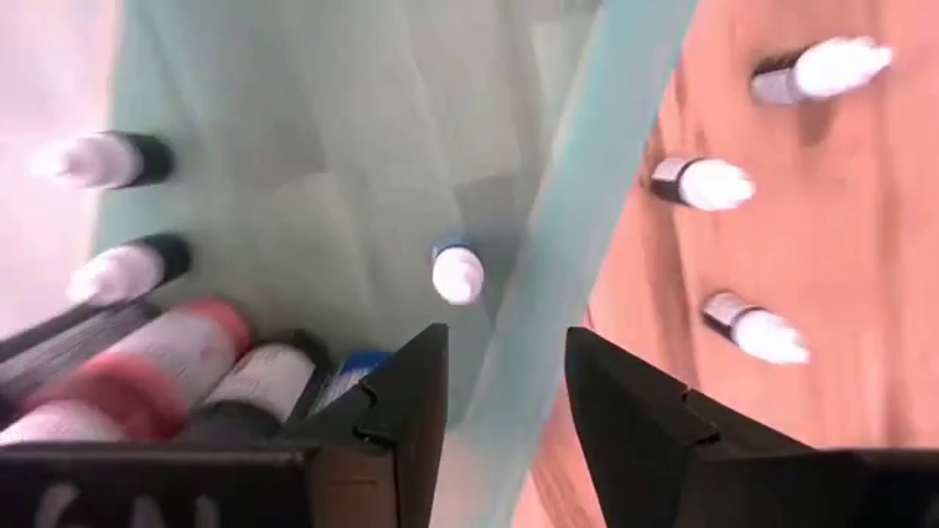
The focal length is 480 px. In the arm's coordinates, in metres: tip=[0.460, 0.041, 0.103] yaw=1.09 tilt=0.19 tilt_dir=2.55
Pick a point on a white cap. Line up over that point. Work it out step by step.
White cap: at (458, 264)
Where the gripper would land: (493, 280)
Error right in the image ≈ -0.014 m
Error up in the image ≈ 0.012 m
Image right, in the arm's axes = (cos(yaw), sin(yaw)) = (cos(1.09), sin(1.09)) = (0.462, 0.887)
Image up, in the arm's axes = (-sin(yaw), cos(yaw)) = (-0.887, 0.462)
Move = error right × image right + error up × image up = -0.014 × (0.462, 0.887) + 0.012 × (-0.887, 0.462) = (-0.017, -0.007) m
Target = tip + move = (0.460, 0.041) + (-0.017, -0.007) = (0.443, 0.034) m
Distance to move = √((-0.017)² + (-0.007)²) = 0.018 m
Lined up before the move (within 0.02 m)? 0.018 < 0.02, so yes
